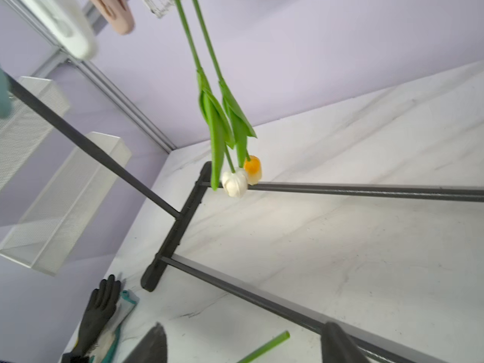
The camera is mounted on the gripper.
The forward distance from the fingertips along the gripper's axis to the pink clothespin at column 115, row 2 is 0.14 m.
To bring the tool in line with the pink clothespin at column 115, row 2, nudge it left.
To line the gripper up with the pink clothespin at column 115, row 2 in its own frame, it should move 0.09 m left and 0.12 m up.
